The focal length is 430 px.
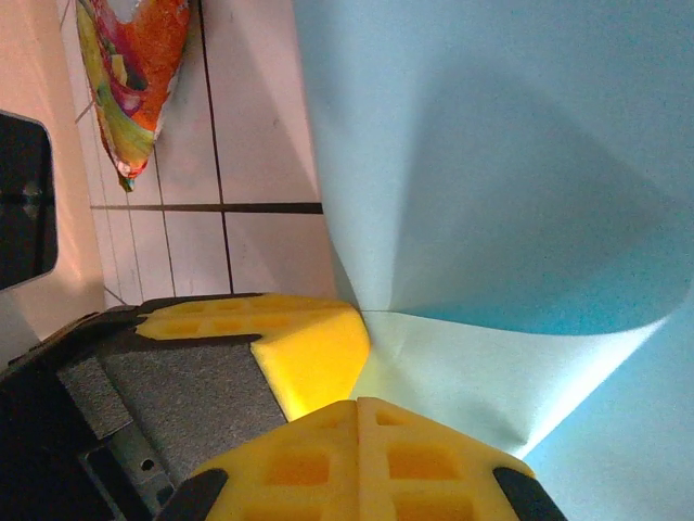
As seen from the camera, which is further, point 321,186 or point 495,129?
point 321,186

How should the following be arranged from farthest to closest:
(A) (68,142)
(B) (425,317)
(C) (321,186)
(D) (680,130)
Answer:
1. (A) (68,142)
2. (C) (321,186)
3. (B) (425,317)
4. (D) (680,130)

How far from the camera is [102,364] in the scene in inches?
3.88

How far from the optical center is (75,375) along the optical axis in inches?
3.96

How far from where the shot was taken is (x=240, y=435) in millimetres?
105

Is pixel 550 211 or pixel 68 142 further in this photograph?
pixel 68 142

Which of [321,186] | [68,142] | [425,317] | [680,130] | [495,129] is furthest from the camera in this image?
[68,142]

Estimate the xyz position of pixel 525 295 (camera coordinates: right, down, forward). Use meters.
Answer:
(0.038, 0.007, 0.091)

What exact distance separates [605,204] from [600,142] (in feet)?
0.036

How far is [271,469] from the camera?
6.9cm

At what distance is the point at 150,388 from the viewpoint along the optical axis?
0.326 feet

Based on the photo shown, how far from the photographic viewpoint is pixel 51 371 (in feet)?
0.333

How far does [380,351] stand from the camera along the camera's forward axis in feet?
0.433

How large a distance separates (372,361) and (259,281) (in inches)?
2.94

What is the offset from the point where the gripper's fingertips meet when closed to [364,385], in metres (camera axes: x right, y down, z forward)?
(0.004, 0.005, 0.048)

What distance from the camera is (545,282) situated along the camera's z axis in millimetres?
87

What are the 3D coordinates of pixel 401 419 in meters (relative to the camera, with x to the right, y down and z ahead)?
(0.010, 0.029, 0.079)

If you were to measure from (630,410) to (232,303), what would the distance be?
0.359ft

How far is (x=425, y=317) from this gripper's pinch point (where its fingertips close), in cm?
3.5

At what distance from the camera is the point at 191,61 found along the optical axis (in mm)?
208

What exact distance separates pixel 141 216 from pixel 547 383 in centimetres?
32.2

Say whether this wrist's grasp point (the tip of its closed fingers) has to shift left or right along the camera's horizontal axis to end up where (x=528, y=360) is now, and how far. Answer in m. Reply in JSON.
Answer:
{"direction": "right", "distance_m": 0.038}

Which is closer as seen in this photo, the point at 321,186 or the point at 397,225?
the point at 397,225

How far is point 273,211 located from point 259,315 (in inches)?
2.30

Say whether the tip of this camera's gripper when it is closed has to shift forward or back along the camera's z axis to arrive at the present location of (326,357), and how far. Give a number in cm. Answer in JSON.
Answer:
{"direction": "forward", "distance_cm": 2.3}

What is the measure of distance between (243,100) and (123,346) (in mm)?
112

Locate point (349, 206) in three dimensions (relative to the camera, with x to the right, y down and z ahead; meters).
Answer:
(0.001, -0.018, 0.132)
